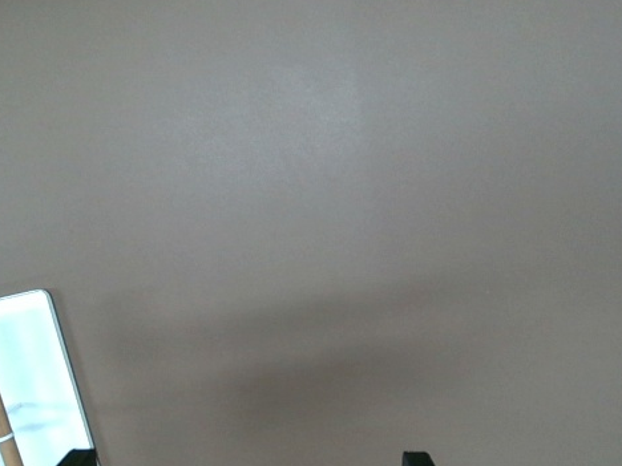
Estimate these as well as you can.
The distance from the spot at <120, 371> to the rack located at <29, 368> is 9.8 centimeters.
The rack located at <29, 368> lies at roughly 53.0 centimeters from the camera.
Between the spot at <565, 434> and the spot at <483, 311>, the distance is 16.6 centimeters.
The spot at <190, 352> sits 53.5 centimeters from the camera.
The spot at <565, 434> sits 55.0 centimeters from the camera.
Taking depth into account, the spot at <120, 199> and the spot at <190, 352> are 17.5 centimeters apart.
